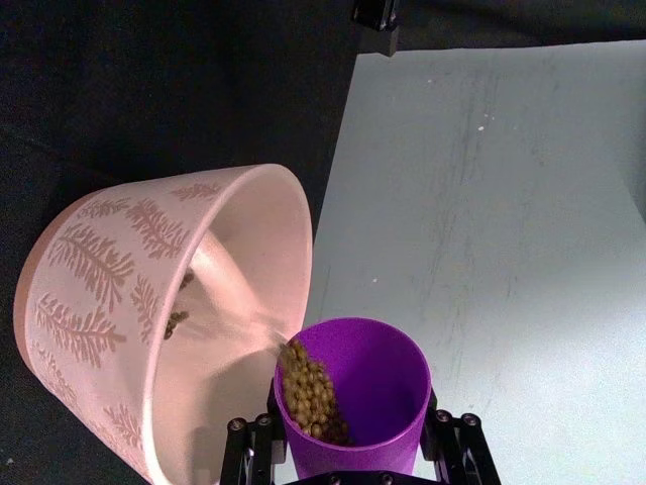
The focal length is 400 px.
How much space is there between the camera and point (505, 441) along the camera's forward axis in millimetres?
657

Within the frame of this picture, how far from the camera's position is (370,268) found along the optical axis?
0.752 m

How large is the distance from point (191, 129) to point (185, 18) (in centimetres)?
5.7

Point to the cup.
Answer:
(355, 401)

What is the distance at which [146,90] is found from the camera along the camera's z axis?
0.195m

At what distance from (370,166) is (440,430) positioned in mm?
683

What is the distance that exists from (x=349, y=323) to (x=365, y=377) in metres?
0.025

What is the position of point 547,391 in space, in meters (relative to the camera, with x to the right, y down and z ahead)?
(0.374, 0.246, 0.653)

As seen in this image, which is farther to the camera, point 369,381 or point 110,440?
point 369,381

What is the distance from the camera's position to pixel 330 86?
42.7 centimetres

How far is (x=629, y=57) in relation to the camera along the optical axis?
2.300 feet

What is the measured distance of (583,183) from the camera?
2.257ft

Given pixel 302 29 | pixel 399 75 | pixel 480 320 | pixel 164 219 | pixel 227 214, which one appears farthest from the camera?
pixel 399 75

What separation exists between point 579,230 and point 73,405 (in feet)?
2.494

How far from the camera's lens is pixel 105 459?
218 mm

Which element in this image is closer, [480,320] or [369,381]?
[369,381]

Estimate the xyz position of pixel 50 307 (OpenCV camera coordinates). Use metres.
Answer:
(-0.096, 0.023, 0.139)

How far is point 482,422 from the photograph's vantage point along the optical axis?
0.669 m
